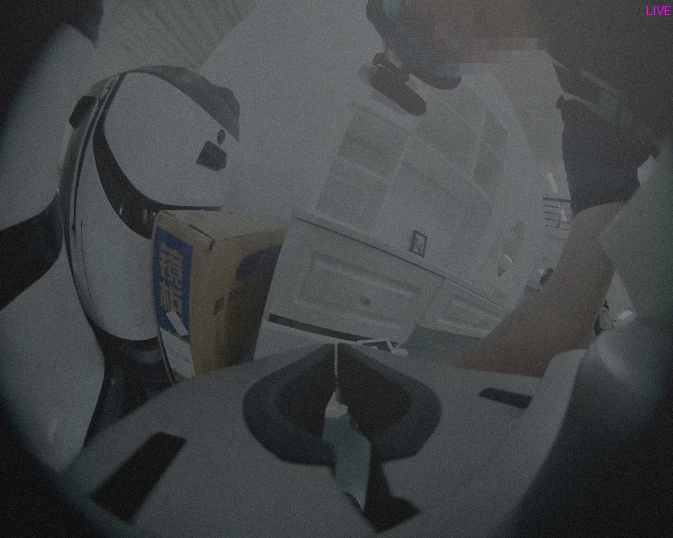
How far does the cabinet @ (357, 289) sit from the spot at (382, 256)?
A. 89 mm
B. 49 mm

A. 89 mm

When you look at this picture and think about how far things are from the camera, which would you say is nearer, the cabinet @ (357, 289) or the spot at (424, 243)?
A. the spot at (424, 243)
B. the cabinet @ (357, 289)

B. the cabinet @ (357, 289)

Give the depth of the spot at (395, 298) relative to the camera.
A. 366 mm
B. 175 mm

A. 366 mm

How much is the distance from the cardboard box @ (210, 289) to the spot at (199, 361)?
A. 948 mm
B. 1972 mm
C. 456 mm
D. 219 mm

D. 219 mm

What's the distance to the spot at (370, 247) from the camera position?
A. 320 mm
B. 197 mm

A. 320 mm

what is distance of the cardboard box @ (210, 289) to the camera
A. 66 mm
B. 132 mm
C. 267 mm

C. 267 mm

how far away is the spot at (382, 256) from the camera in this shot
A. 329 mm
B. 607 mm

A. 329 mm

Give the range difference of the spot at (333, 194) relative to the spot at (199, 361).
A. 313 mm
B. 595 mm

B. 595 mm

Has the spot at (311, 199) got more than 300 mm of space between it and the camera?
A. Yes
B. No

A. Yes

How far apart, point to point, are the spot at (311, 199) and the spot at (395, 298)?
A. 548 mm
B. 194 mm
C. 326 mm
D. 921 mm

A. 548 mm

